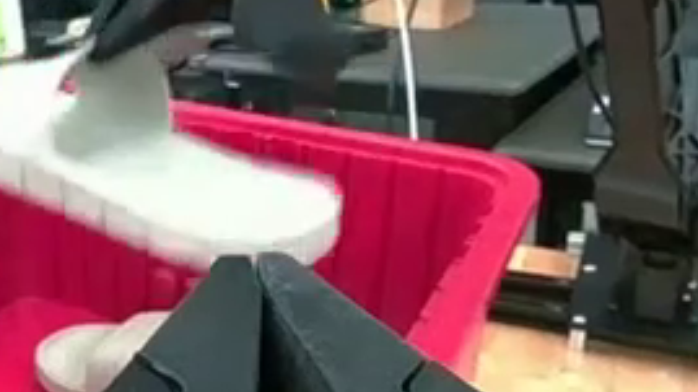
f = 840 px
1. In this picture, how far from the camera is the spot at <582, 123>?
About 1.165m
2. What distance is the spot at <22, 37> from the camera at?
About 2.442m
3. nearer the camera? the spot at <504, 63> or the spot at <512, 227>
The spot at <512, 227>
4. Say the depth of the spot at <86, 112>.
About 0.420m
